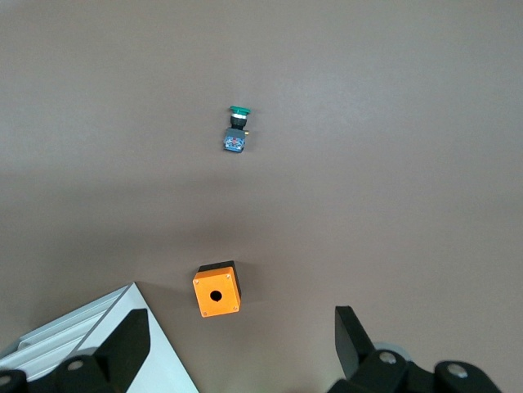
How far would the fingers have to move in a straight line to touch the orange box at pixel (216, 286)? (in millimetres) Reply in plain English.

Straight-line range from the fingertips to the orange box at pixel (216, 286): 438 millimetres.

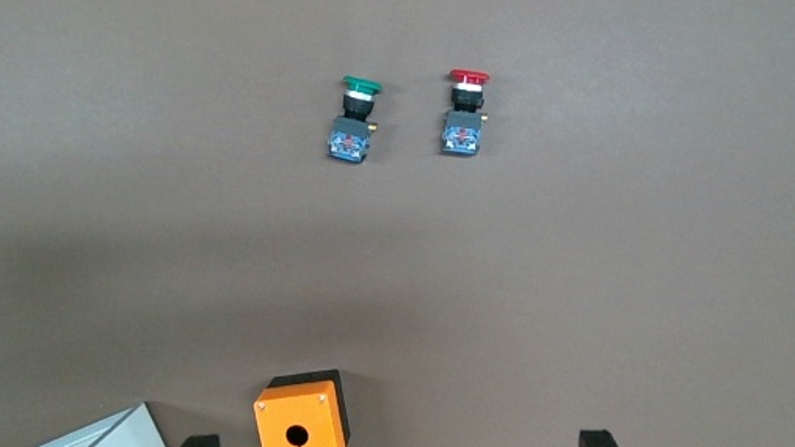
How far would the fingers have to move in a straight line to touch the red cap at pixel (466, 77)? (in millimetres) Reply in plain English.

Straight-line range from the fingertips to the red cap at pixel (466, 77): 449 millimetres.

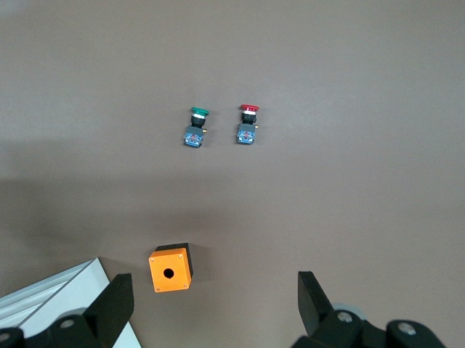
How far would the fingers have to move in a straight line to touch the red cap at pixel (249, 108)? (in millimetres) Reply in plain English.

Straight-line range from the fingertips to the red cap at pixel (249, 108): 449 millimetres.

